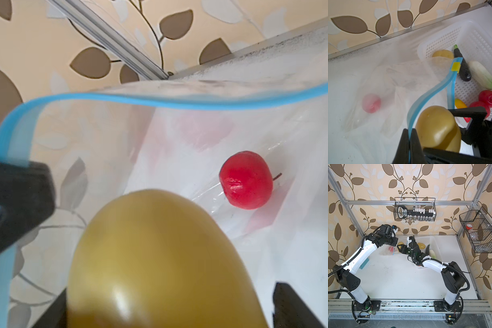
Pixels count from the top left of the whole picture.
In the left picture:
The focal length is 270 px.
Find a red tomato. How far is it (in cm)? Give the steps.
Location: (245, 179)
Opposite edges: (229, 202), (264, 160)
Size in pixels = sqrt((264 - 229)^2 + (202 - 160)^2) = 55 px
Real size: about 6.3 cm
Depth = focal length * real size / size in pixels = 270 * 6.3 / 55 = 30.9 cm
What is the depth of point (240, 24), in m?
0.491
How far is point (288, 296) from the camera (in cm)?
8.6
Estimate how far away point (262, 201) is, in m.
0.321
